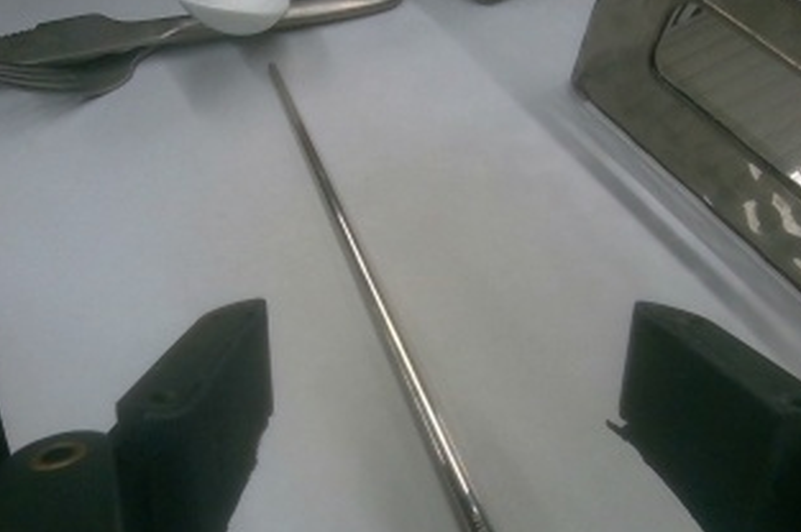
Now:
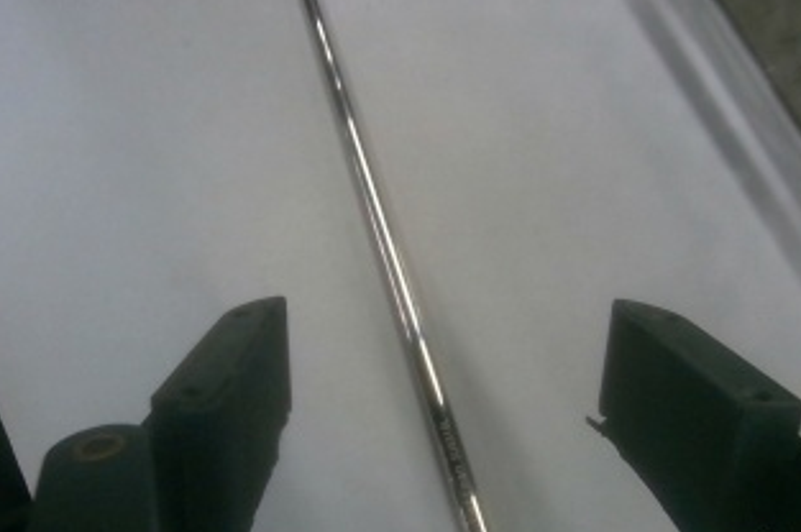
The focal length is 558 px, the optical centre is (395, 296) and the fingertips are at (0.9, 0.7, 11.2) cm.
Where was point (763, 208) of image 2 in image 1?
[727, 299]
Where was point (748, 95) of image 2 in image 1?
[688, 213]
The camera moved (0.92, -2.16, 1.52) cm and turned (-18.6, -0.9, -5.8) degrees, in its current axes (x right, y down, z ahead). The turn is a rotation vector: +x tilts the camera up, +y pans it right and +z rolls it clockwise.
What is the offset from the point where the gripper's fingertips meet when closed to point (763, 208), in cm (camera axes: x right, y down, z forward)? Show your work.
Same point in image 1: (727, 299)
Lens distortion: small
With the camera's turn undone = (727, 299) rotated by (18.6, 0.9, 5.8) degrees = (761, 148)
Disparity in y = 148 - 208 = -60 px
Pixels from centre = 148 - 296 = -148 px
Depth = (focal length * move down - pixels from centre * move ahead) / disparity = (558 * (-2.16) - (-148) * 1.52) / (-60) = (-1205.28 - (-224.96)) / (-60) = -980.32 / (-60) = 16.3 cm
Right of the camera = (x - centre x) * depth / focal length = (763 - 395) * 16.3 / 558 = 10.7 cm
Down from the camera = (y - centre y) * depth / focal length = (208 - 296) * 16.3 / 558 = -2.6 cm
From the fingertips = (right, down, depth) - fingertips = (10.7, -2.6, 16.3) - (0.9, 0.7, 11.2) = (9.8, -3.3, 5.1) cm
If I closed now, would that point be between the fingertips? no
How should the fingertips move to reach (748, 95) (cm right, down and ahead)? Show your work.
Same point in image 1: (688, 213)
Lens distortion: small
With the camera's turn undone = (688, 213) rotated by (18.6, 0.9, 5.8) degrees = (747, 45)
Disparity in y = 45 - 95 = -50 px
Pixels from centre = 45 - 296 = -251 px
Depth = (focal length * move down - pixels from centre * move ahead) / disparity = (558 * (-2.16) - (-251) * 1.52) / (-50) = (-1205.28 - (-381.52)) / (-50) = -823.76 / (-50) = 16.5 cm
Right of the camera = (x - centre x) * depth / focal length = (748 - 395) * 16.5 / 558 = 10.4 cm
Down from the camera = (y - centre y) * depth / focal length = (95 - 296) * 16.5 / 558 = -5.9 cm
From the fingertips = (right, down, depth) - fingertips = (10.4, -5.9, 16.5) - (0.9, 0.7, 11.2) = (9.5, -6.6, 5.3) cm
If I closed now, would that point be between the fingertips? no
